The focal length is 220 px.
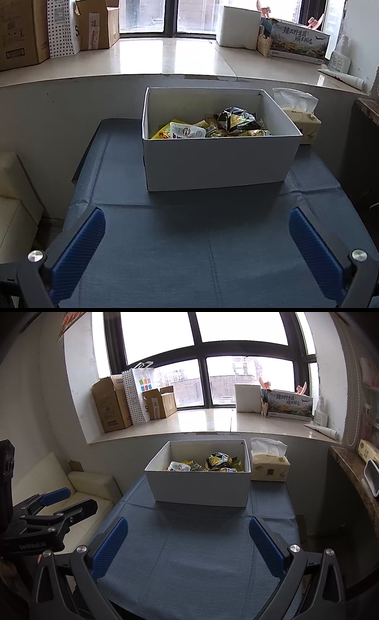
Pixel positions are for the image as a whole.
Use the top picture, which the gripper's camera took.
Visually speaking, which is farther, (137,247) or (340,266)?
(137,247)

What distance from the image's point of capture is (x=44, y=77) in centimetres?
53.7

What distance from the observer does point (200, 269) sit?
0.988 ft

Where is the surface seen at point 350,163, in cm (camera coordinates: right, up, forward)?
(74.0, -5.3, 83.7)

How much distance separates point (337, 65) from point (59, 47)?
1.11 meters

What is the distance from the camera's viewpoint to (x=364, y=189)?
1.00 metres

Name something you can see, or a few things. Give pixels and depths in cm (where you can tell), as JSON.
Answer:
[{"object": "window sill", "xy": [166, 55]}, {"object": "blue-clothed table", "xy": [203, 255], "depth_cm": 32.1}, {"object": "white cardboard box", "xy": [217, 160], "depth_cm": 38.3}]

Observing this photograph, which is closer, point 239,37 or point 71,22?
point 71,22

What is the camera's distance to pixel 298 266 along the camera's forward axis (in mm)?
300

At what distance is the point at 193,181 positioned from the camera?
41.2 cm

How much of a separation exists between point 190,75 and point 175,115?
0.379ft

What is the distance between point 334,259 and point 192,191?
36.2cm

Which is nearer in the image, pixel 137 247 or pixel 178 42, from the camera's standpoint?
pixel 137 247

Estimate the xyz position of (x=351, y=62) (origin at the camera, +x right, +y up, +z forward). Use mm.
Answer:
(671, 372, 692)

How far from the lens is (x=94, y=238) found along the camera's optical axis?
0.330 ft

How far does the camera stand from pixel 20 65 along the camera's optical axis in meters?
0.62

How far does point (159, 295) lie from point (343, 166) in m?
0.95

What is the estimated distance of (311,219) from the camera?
0.09 m
